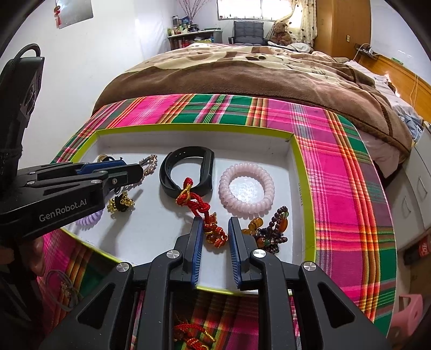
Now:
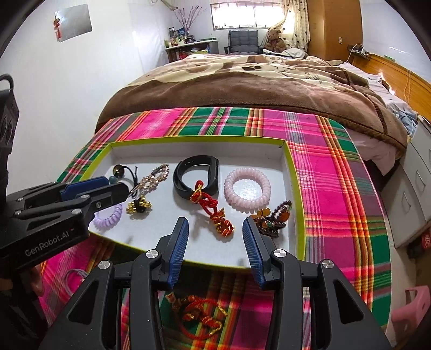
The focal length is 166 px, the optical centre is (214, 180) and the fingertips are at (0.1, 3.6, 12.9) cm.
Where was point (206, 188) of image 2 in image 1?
[197, 186]
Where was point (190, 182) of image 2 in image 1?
[178, 179]
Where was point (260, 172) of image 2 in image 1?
[262, 170]
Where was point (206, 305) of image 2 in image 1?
[191, 329]
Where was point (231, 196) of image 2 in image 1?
[227, 197]
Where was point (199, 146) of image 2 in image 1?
[194, 136]
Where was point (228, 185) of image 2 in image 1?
[224, 183]
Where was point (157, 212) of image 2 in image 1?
[141, 212]
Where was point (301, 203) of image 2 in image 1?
[311, 210]
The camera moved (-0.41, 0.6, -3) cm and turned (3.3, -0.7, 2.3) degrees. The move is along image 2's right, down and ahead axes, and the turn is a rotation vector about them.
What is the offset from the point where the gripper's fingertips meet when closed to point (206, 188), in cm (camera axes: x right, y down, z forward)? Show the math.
In image 1: (197, 186)
Lens distortion: small
Without the rotation = (197, 186) rotated by (-3.3, 0.7, -2.3) degrees = (199, 196)
Disparity in y = 196 - 188 = 8 px, too small to triangulate
Depth by eye ~ 16.7 cm
Right of the camera = (x - centre x) * depth / focal length = (206 - 214) * 16.7 / 166 = -0.8 cm
Down from the camera = (y - centre y) * depth / focal length = (188 - 180) * 16.7 / 166 = 0.8 cm
Offset = (right, down, depth) - fingertips = (-0.8, 0.8, 16.7) - (0.1, 3.6, 12.9) = (-0.9, -2.8, 3.8) cm
Between the fingers? no
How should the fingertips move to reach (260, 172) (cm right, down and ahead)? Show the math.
In image 1: (262, 170)
Lens distortion: small
Without the rotation = (262, 170) rotated by (-3.3, 0.7, -2.3) degrees = (264, 178)
Disparity in y = 178 - 172 = 6 px, too small to triangulate
Depth by eye ~ 18.8 cm
Right of the camera ~ 5.4 cm
Down from the camera ~ -1.0 cm
Offset = (right, down, depth) - fingertips = (5.4, -1.0, 18.8) - (0.1, 3.6, 12.9) = (5.3, -4.6, 5.9) cm
Between the fingers? no
